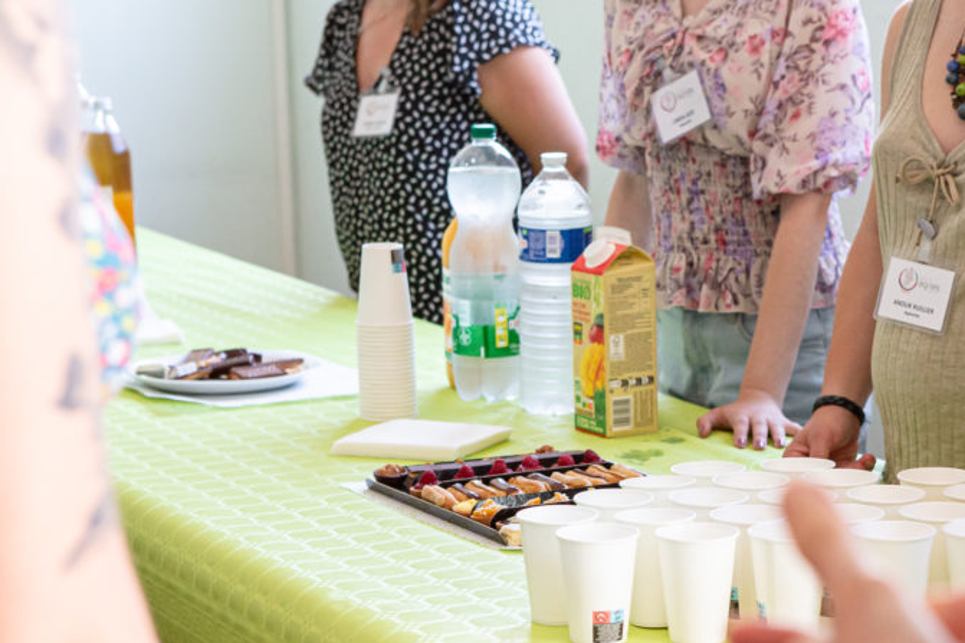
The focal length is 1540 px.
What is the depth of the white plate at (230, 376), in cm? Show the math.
Edges: (134, 378), (306, 366)
Actual size: about 25.5 cm
Size in the image = sqrt((306 - 134)^2 + (378 - 366)^2) = 172 px
Distance from the camera = focal length * actual size / size in the image = 1540 * 25.5 / 172 = 228.3 cm
